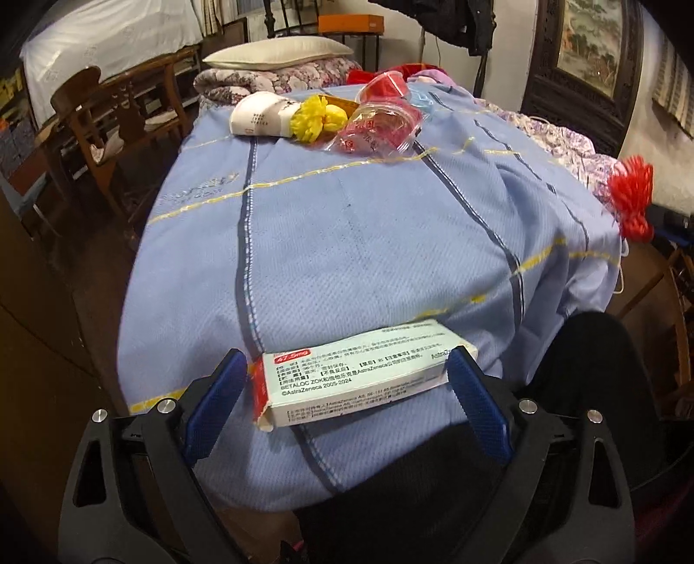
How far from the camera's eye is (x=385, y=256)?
0.155m

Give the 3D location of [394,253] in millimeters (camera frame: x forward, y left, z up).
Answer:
(156, -27, 14)

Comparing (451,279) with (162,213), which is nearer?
(451,279)

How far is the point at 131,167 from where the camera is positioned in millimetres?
1370

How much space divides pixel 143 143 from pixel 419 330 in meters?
1.054

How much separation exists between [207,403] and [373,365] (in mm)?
69

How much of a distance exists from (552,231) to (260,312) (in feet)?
0.622

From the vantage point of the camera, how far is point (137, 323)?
0.125 m

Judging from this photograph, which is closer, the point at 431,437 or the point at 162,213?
the point at 431,437

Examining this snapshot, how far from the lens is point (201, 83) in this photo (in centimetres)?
82.4

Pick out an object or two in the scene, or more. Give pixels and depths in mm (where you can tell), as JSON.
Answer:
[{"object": "blue bedspread", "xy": [369, 226], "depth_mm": 171}, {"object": "yellow foam net", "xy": [317, 117]}, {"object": "white paper roll", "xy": [258, 115], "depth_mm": 245}]

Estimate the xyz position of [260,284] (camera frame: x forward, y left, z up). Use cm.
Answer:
(14.2, 4.8, -0.4)

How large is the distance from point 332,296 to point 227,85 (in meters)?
1.115

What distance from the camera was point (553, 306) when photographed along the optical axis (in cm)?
16.3

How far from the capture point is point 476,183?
0.649ft

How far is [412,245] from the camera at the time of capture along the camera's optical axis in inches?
6.32

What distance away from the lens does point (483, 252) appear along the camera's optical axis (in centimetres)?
15.6

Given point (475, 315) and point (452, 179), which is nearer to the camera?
point (475, 315)
